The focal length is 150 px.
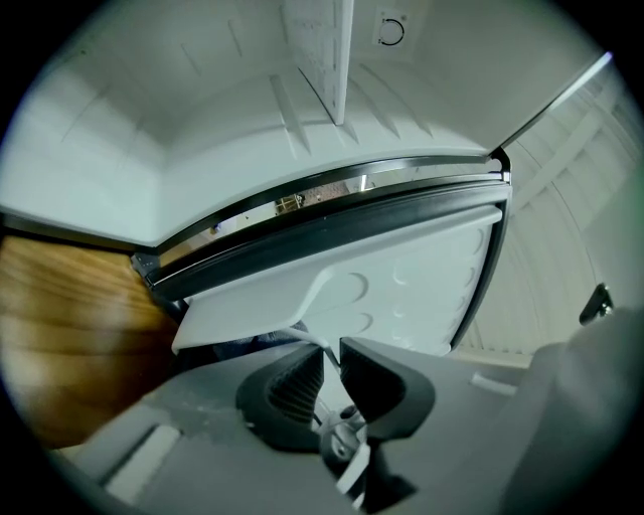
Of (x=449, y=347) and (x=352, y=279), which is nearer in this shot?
(x=352, y=279)

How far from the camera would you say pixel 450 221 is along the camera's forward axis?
11.8 cm

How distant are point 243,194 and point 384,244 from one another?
0.386ft

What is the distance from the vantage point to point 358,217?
0.346 feet

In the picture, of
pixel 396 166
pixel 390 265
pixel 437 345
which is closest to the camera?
pixel 396 166

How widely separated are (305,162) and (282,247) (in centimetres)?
6.8

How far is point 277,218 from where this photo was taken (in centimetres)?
10.3

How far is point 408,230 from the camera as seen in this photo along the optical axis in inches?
4.53

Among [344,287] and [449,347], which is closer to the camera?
[344,287]

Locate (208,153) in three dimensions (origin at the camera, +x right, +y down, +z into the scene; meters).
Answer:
(-0.110, -0.100, 0.100)

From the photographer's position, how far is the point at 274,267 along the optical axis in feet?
0.373

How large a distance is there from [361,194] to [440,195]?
7.2 centimetres

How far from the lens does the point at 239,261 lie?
0.107 m

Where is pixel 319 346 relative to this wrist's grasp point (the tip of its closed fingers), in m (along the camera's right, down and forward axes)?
(-0.014, 0.005, -0.014)

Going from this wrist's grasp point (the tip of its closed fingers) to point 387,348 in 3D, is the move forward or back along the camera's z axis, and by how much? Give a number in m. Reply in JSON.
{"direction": "back", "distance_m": 0.033}

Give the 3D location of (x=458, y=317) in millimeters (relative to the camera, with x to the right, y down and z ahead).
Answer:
(260, 112, 240)

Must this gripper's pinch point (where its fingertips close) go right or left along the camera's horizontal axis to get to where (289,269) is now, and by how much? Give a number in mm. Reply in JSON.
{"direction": "left", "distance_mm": 38}

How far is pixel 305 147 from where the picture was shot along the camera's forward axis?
103 mm

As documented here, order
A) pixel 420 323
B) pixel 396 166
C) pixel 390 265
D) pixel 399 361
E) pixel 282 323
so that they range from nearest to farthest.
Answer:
1. pixel 399 361
2. pixel 282 323
3. pixel 396 166
4. pixel 390 265
5. pixel 420 323

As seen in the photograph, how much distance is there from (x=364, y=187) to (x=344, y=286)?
93 mm

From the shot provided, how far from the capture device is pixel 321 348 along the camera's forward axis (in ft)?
0.318

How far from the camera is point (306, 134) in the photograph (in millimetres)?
102

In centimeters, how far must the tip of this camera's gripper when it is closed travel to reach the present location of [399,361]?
5.6

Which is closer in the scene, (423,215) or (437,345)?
(423,215)

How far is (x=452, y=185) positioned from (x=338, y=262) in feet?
0.422

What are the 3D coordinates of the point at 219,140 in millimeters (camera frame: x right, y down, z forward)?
(-102, -114, 101)

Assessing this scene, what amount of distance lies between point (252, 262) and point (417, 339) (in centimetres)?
29.4
